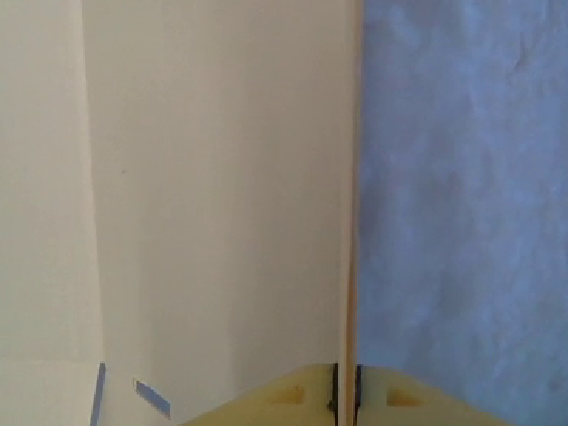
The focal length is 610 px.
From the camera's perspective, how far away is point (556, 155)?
40.3 centimetres

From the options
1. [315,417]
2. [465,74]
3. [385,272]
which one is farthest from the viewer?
[465,74]

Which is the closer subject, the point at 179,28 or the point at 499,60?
the point at 179,28

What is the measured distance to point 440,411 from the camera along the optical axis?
76 millimetres

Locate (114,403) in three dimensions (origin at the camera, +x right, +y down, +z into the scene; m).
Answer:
(-0.050, 0.056, 0.190)

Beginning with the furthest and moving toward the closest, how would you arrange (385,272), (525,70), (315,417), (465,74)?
(525,70), (465,74), (385,272), (315,417)

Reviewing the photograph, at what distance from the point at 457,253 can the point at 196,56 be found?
227 millimetres

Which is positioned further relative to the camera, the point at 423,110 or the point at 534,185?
the point at 534,185

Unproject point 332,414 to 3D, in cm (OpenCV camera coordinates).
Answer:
(0.6, 2.5, 7.8)

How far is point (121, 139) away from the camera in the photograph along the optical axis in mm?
184

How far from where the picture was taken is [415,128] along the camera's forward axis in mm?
331

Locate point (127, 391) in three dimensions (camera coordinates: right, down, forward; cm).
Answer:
(-4.6, 5.3, 19.0)

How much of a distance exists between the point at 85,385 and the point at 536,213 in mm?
309

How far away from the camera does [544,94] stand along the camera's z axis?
394mm

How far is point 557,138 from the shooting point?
403 millimetres

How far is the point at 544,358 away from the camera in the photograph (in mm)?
402

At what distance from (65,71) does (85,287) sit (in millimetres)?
63

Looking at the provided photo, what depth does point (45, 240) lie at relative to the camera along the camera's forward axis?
18.2cm

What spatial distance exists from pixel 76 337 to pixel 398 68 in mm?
216

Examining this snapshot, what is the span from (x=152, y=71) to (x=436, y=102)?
203 millimetres

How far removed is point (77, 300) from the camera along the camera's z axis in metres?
0.187

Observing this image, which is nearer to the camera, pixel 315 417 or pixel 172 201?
pixel 315 417
